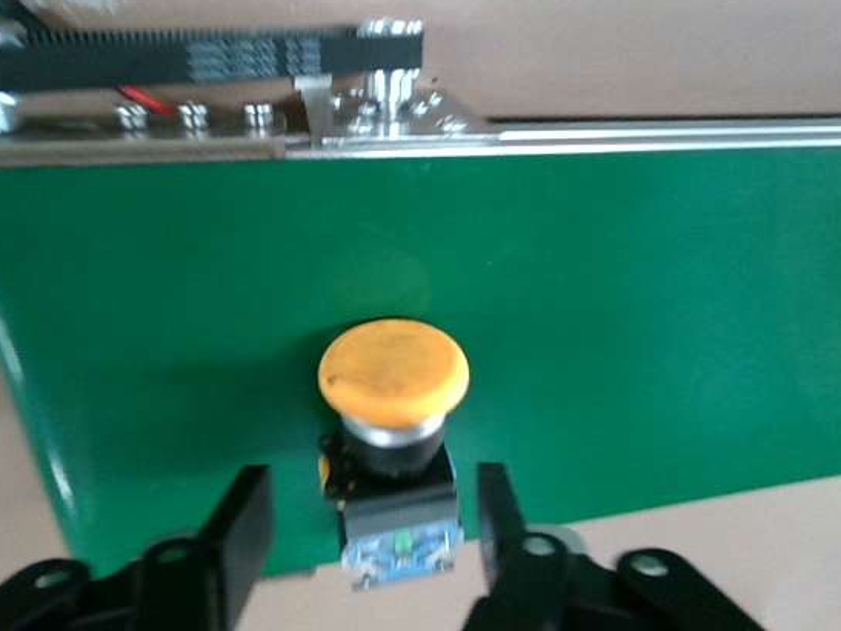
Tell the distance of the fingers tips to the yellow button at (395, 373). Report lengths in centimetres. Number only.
3.5
